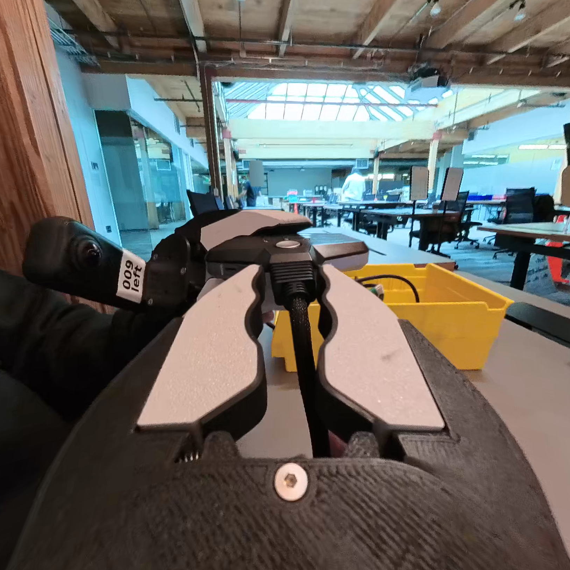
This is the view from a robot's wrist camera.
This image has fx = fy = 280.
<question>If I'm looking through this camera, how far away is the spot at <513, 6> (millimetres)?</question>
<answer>~3827 millimeters</answer>
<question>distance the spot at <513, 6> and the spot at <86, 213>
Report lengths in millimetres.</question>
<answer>~6017 millimeters</answer>
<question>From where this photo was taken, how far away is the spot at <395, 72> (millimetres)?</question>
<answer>~4785 millimeters</answer>
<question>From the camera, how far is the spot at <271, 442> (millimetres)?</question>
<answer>~270 millimeters</answer>
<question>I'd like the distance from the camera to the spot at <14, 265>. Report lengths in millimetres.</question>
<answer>~664 millimeters</answer>
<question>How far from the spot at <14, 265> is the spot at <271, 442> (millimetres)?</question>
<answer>~752 millimeters</answer>
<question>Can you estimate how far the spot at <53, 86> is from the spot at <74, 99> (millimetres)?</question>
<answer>~4850 millimeters</answer>
